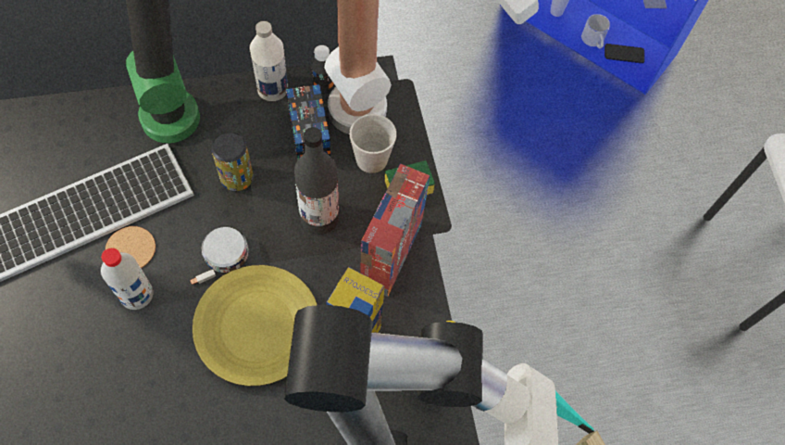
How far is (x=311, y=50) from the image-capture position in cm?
209.0

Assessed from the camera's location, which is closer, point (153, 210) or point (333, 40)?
point (153, 210)

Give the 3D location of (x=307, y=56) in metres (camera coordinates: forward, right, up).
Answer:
(2.108, -0.227, 0.445)

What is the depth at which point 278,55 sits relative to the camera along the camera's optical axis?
5.122 feet

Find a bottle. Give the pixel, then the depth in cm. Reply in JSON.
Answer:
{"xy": [268, 63], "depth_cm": 156.5}

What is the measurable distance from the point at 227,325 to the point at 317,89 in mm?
510

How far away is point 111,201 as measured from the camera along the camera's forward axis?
1.538 meters

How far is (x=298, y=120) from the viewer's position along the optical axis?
1.573 metres

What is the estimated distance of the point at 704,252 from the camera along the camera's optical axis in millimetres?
2538

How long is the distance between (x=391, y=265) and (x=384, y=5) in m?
1.807

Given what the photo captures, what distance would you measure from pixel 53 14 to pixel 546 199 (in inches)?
61.53

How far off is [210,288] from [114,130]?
42.8 centimetres

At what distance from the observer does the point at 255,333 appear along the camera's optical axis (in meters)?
1.446

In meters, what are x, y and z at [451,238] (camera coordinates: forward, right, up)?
(2.519, 0.188, -0.052)

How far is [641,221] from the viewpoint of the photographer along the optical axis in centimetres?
257.9

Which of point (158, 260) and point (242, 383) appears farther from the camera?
point (158, 260)

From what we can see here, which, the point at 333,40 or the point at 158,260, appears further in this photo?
the point at 333,40

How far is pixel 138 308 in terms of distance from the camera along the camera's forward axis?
1.457 metres

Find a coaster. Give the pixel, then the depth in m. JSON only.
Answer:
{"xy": [133, 244], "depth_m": 1.514}
